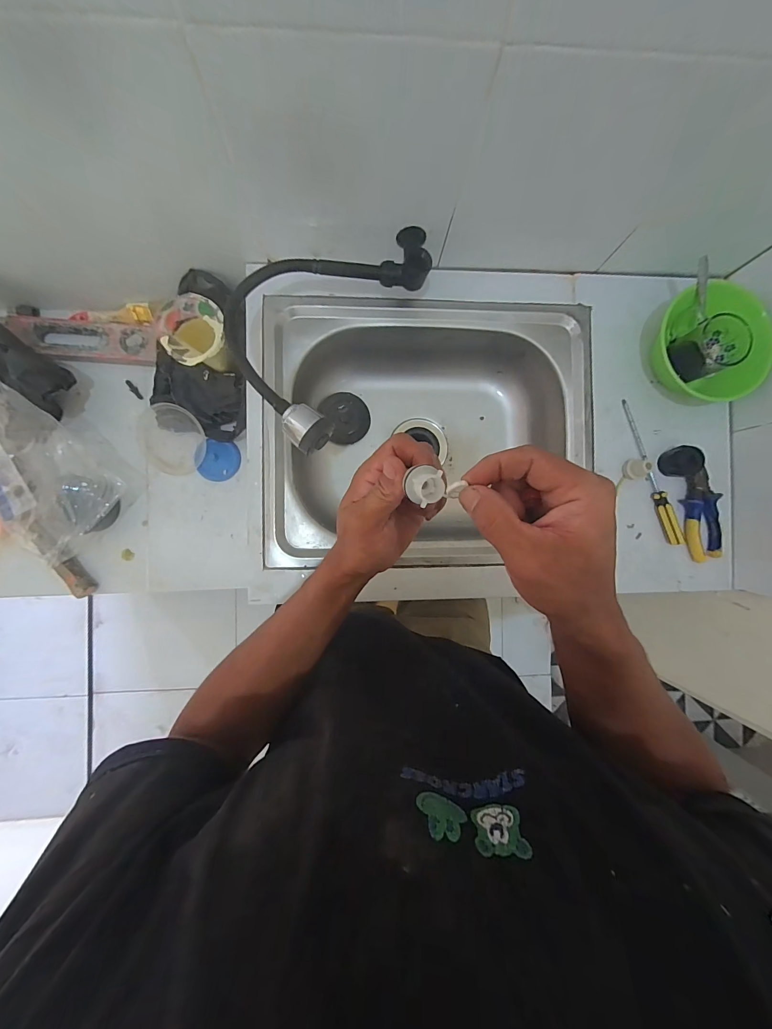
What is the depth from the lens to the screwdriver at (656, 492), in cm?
55.9
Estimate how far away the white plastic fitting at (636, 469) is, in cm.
55.0
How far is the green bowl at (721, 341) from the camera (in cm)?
52.8
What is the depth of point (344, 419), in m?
0.651
